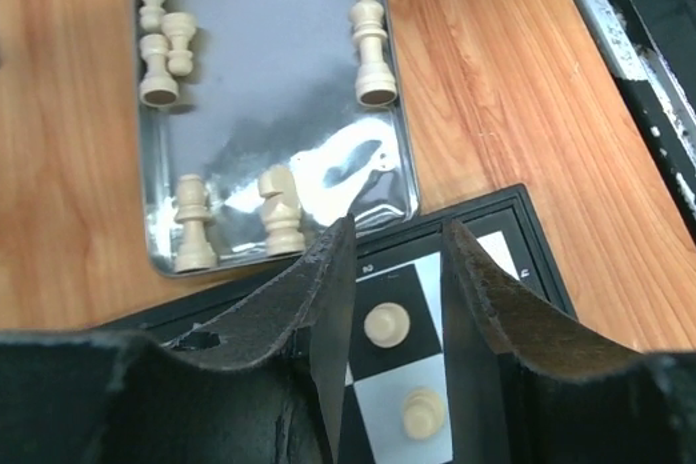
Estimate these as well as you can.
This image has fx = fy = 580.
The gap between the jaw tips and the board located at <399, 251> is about 7.9 centimeters.
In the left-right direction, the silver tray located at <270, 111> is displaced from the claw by 6.1 centimeters to the left.
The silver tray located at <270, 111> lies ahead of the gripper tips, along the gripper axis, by 10.6 centimeters.
